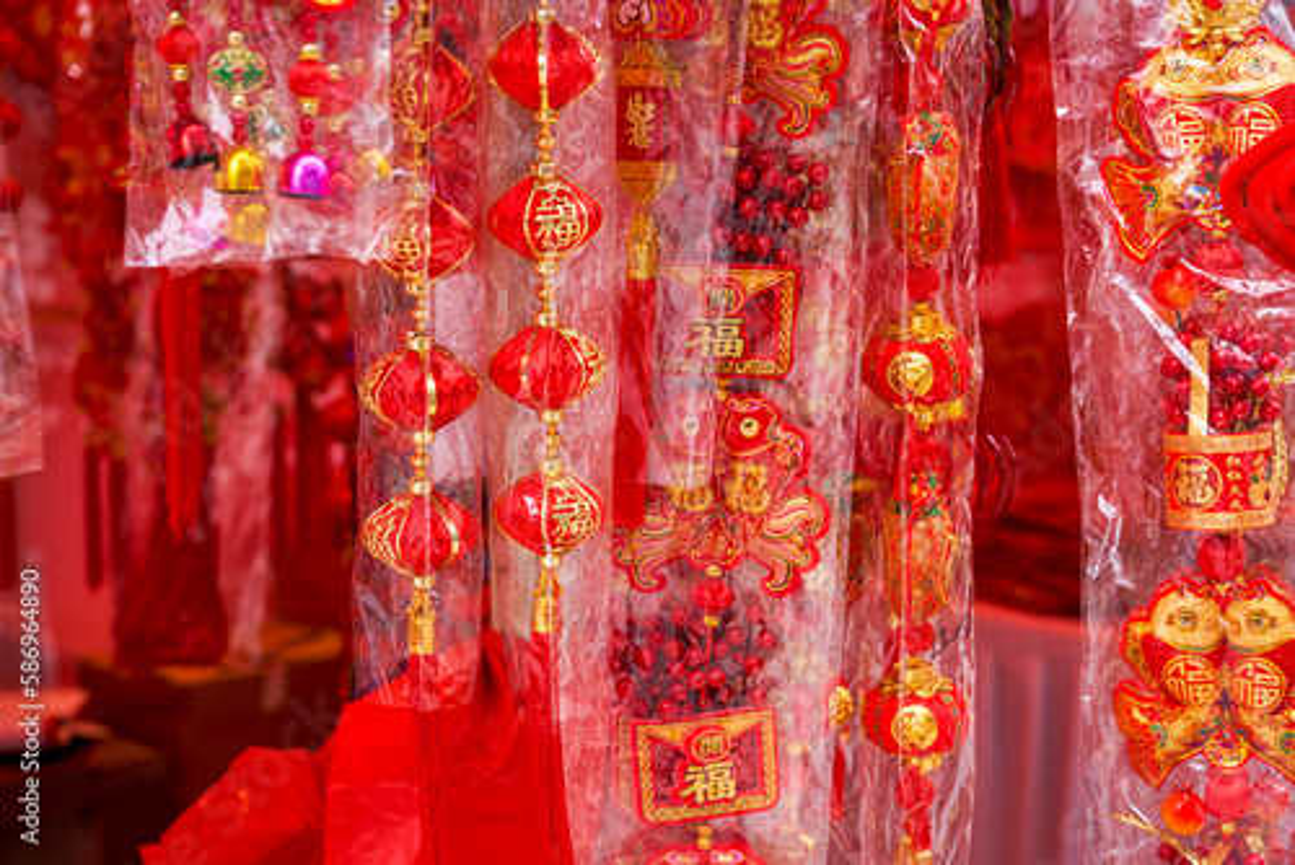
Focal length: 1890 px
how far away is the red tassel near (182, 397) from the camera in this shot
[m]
1.127 m
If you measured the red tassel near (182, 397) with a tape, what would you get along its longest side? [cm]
15.1 cm
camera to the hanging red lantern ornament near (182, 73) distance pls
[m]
0.897 m
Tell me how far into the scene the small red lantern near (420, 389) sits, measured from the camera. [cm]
98.6 cm
